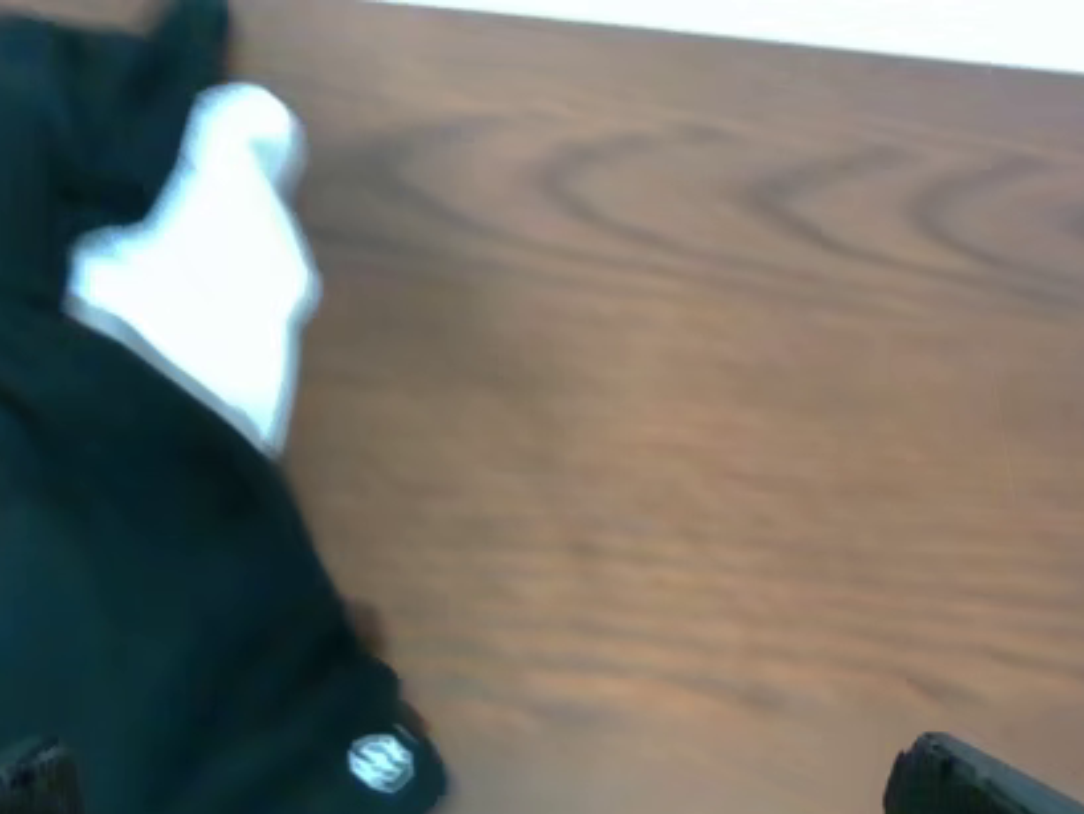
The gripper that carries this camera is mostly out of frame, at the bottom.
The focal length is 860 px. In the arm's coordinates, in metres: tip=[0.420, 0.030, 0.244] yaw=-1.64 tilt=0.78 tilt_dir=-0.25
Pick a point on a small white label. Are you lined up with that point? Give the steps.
Small white label: at (380, 756)
Where the gripper would land if lowered vertically: (374, 759)
Offset right in the image ~ 0.002 m
Offset up in the image ~ 0.001 m
Image right, in the arm's axes = (cos(yaw), sin(yaw)) = (cos(-1.64), sin(-1.64)) = (-0.069, -0.998)
Image up, in the arm's axes = (-sin(yaw), cos(yaw)) = (0.998, -0.069)
Move = offset right * image right + offset up * image up = 0.002 * (-0.069, -0.998) + 0.001 * (0.998, -0.069) = (0.001, -0.002) m
Goal = tip + move = (0.420, 0.030) + (0.001, -0.002) = (0.421, 0.028) m
Length of the move = sqrt(0.001**2 + (-0.002)**2) = 0.002 m
Lined up (within 0.02 m)? 0.002 < 0.02, so yes
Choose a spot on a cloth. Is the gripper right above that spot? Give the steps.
Cloth: at (213, 250)
Where the gripper would land if lowered vertically: (374, 759)
Offset right in the image ~ -0.074 m
Offset up in the image ~ 0.192 m
Image right, in the arm's axes = (cos(yaw), sin(yaw)) = (cos(-1.64), sin(-1.64)) = (-0.069, -0.998)
Image up, in the arm's axes = (-sin(yaw), cos(yaw)) = (0.998, -0.069)
Move = offset right * image right + offset up * image up = -0.074 * (-0.069, -0.998) + 0.192 * (0.998, -0.069) = (0.197, 0.061) m
Goal = tip + move = (0.420, 0.030) + (0.197, 0.061) = (0.617, 0.091) m
Length of the move = sqrt(0.197**2 + 0.061**2) = 0.206 m
Lined up (within 0.02 m)? 0.206 >= 0.02, so no
